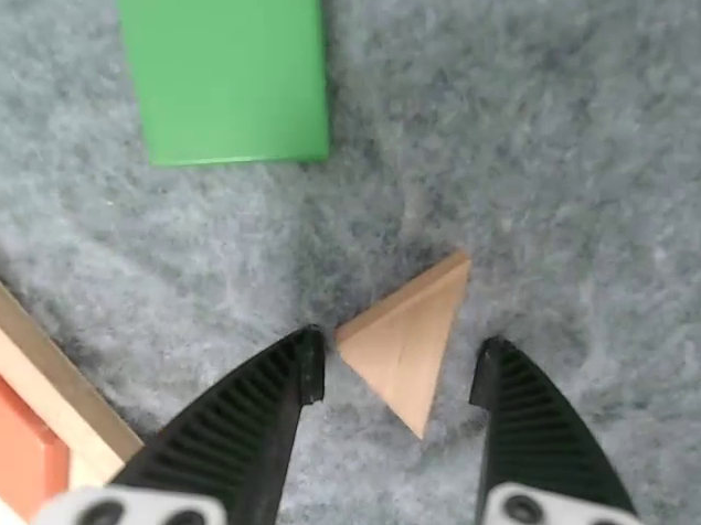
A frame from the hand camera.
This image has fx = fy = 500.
Could you work out the distance between the spot at column 394, row 355 and the tan wooden triangle at column 406, row 328? Answer: 0.7 centimetres
Could you work out the distance between the spot at column 76, row 136 and the spot at column 378, row 491? Answer: 11.6 centimetres
Could you work out the distance between the spot at column 324, row 138 and the spot at column 492, row 245? Answer: 4.4 centimetres
